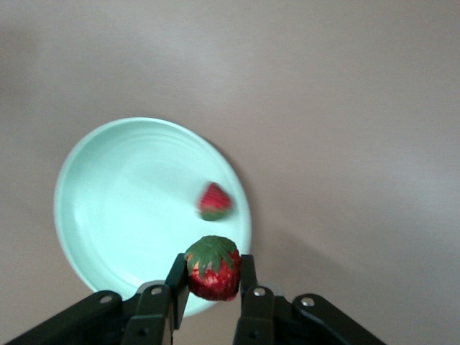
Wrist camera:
Width-wise, the red strawberry near 213,258 comes in at 2.7 centimeters.
From the lens, the red strawberry near 213,258 is about 14.0 centimeters away.
The distance from the camera to the plate is 28.9 centimeters.
